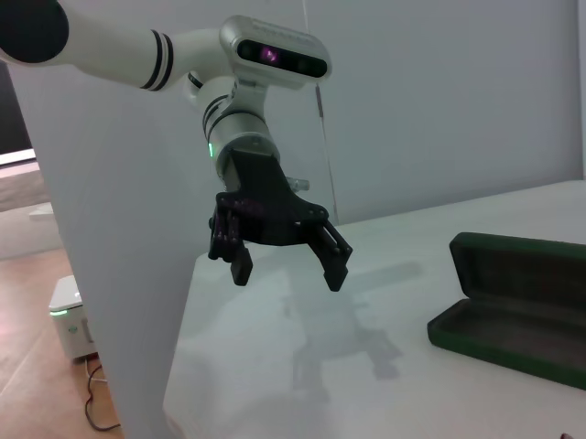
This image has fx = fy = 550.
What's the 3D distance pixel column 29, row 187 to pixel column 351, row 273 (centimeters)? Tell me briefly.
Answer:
Around 413.0 cm, point to point.
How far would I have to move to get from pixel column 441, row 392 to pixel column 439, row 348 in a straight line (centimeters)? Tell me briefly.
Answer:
Looks like 6.2 cm.
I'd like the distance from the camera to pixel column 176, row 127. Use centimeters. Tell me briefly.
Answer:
Pixel column 176, row 127 sits about 78.2 cm away.
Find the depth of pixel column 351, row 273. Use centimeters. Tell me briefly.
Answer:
66.4 cm, roughly.
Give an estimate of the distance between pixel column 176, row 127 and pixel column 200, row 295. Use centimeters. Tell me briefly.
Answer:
Estimated: 25.8 cm.
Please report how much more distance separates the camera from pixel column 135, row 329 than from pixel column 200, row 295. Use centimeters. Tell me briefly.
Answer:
20.2 cm.
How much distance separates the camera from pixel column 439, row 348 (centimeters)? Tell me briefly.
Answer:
Depth: 48.4 cm.
